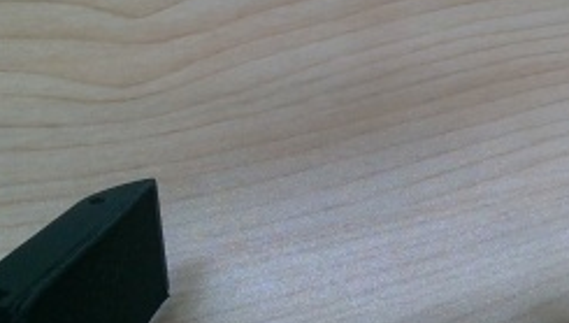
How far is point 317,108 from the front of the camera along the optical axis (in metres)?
0.128

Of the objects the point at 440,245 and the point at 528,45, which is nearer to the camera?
the point at 440,245

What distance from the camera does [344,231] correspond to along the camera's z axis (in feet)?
0.361

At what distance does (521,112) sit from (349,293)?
0.066 meters

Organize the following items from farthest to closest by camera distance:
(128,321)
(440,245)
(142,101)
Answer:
(142,101)
(440,245)
(128,321)

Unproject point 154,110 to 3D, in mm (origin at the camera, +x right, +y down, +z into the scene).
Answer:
(-31, -13, 130)

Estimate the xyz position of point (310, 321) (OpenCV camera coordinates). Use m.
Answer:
(0.005, 0.032, 0.100)

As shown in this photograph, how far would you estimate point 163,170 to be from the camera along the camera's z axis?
0.121m

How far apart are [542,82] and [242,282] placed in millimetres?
94

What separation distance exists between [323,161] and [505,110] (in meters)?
0.050

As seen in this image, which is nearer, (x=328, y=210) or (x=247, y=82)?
(x=328, y=210)

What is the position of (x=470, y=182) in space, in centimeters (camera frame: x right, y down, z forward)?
(4.4, 0.5, 11.4)

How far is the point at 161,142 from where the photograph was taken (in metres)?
0.125

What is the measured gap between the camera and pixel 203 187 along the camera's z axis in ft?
0.387

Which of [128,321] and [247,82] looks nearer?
[128,321]

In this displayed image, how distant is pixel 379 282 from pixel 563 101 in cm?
7.1

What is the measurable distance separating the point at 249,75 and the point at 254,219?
0.136 ft

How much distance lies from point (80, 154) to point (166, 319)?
46mm

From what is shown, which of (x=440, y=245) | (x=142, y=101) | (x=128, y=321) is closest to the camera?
(x=128, y=321)

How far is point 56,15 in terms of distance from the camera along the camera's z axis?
5.86 inches

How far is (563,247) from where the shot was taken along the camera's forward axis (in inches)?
4.10

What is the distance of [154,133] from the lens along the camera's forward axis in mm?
126

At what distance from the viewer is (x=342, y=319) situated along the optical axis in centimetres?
10.0
